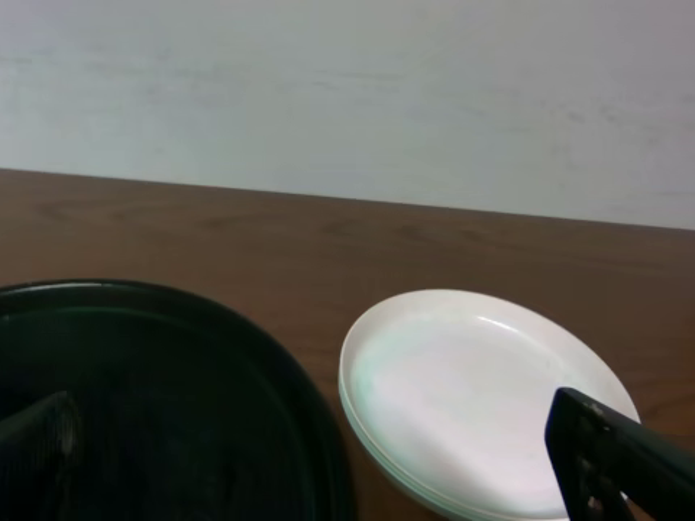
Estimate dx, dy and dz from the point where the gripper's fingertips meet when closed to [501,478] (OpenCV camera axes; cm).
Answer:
(9.8, 9.3, 18.9)

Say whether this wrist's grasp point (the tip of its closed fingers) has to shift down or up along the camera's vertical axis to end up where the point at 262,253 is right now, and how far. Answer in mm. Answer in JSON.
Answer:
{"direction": "up", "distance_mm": 41}

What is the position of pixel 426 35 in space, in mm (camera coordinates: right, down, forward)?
(84, -242, 511)

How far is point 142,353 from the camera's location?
329 millimetres

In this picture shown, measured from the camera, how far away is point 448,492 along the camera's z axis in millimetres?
269

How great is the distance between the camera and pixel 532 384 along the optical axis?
0.347 m

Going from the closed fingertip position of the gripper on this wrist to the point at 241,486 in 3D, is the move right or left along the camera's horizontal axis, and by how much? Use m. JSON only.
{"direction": "left", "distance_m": 0.050}

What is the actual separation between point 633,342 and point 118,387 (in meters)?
0.413

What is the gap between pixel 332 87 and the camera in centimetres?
53.8

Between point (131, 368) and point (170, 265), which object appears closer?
point (131, 368)

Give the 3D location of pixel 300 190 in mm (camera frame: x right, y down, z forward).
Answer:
(-62, -91, 603)

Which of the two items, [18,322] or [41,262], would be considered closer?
[18,322]

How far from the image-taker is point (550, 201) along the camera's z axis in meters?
0.615

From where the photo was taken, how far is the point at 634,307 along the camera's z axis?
18.43 inches

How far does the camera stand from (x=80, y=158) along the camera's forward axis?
0.578 m

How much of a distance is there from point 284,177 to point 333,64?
0.148 m

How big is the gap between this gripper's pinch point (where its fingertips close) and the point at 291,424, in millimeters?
211

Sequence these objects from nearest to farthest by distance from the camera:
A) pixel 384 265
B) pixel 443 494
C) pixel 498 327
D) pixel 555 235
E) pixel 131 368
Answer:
pixel 443 494, pixel 131 368, pixel 498 327, pixel 384 265, pixel 555 235

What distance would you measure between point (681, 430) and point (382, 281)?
0.245 metres

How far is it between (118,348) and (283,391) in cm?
12.8

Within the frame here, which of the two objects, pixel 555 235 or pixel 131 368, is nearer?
pixel 131 368

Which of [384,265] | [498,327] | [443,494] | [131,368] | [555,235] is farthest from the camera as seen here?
[555,235]

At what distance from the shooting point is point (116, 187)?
0.567m

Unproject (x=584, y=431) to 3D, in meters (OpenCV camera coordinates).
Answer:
(0.042, 0.031, 0.087)

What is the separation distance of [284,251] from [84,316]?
0.200 metres

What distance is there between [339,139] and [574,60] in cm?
26.7

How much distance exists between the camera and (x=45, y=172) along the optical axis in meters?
0.584
